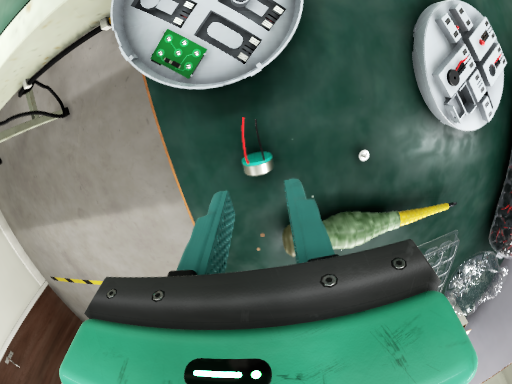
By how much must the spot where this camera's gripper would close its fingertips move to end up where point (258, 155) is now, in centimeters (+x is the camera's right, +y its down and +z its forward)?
(0.0, -3.3, 2.7)

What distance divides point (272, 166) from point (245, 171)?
0.070 feet

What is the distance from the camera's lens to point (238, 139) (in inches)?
7.26

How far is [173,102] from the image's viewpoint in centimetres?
17.0

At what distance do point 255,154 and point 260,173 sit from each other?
2.0 cm

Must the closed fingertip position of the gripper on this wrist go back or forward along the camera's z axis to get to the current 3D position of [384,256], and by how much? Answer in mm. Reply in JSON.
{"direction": "back", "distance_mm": 96}

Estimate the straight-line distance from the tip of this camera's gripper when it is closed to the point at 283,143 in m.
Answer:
0.06

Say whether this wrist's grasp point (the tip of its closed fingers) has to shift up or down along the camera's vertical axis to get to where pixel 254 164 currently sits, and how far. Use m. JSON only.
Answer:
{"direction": "up", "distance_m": 0.024}

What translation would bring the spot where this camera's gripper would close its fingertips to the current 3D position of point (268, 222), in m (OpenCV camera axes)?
(0.010, 0.026, 0.069)

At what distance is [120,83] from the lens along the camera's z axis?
0.82 meters

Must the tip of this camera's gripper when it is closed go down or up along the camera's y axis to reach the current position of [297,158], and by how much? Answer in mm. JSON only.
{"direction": "up", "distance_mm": 32}

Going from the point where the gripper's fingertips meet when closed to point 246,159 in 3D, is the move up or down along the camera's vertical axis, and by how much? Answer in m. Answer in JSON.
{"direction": "up", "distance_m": 0.027}

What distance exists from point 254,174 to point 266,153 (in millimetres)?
21

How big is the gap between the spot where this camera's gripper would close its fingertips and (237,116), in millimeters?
70

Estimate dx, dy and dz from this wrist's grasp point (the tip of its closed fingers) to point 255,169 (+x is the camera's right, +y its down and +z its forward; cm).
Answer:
(-0.2, -2.1, 1.8)

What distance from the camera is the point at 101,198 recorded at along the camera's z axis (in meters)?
1.10

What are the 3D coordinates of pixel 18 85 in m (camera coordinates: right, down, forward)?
(-0.410, -0.184, 0.212)

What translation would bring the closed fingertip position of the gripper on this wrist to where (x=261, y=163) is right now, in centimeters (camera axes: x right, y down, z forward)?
(0.2, -2.5, 1.6)

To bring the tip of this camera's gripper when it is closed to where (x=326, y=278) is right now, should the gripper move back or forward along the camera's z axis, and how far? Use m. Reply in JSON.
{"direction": "back", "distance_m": 0.097}

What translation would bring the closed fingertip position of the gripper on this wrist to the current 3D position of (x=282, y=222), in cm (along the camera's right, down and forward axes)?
(2.4, 2.6, 6.9)
